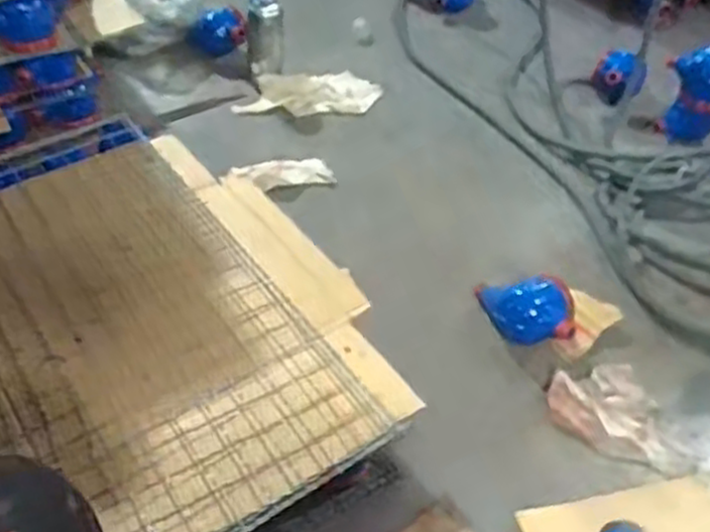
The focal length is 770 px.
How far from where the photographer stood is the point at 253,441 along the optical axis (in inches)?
31.50

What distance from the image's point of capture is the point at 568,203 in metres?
1.270

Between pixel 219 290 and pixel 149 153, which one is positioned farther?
pixel 149 153

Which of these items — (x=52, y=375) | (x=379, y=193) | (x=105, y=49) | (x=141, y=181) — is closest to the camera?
(x=52, y=375)

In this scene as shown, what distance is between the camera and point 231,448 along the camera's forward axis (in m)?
0.793

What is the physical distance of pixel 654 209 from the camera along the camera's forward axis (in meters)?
1.251

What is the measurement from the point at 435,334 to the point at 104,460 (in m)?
0.459

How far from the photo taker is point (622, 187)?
4.261 ft

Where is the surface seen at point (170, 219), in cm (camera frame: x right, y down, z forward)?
(-24.6, -6.3, 102.5)

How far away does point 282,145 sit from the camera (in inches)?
53.68

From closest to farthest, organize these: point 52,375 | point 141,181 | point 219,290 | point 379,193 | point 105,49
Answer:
point 52,375 < point 219,290 < point 141,181 < point 379,193 < point 105,49

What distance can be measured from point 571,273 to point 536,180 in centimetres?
17.7

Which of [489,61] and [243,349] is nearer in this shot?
[243,349]

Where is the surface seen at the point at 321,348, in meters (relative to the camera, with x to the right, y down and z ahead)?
(-0.040, 0.095, 0.895)

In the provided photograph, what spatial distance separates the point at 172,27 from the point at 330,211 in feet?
1.707

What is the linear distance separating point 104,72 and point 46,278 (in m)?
0.559

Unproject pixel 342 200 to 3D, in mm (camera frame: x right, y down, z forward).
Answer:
(-21, -109, 1265)

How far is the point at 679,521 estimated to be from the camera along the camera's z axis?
34.62 inches

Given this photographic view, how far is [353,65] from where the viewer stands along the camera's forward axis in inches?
61.12

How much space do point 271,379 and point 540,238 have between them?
570 millimetres

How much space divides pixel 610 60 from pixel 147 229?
2.960ft

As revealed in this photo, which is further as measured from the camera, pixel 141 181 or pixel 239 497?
pixel 141 181

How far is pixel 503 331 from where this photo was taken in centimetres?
101.8
